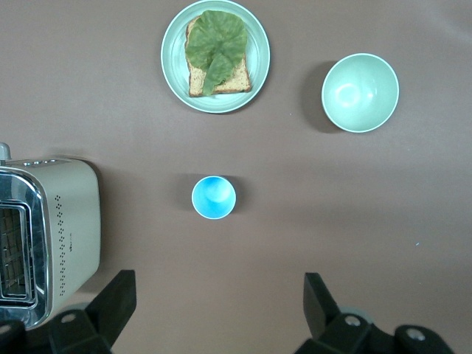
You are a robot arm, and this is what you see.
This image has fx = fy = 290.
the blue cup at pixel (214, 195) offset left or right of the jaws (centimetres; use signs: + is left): +4
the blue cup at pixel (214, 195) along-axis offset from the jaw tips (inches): 16
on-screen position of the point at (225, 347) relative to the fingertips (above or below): below
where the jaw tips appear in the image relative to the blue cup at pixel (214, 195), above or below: below
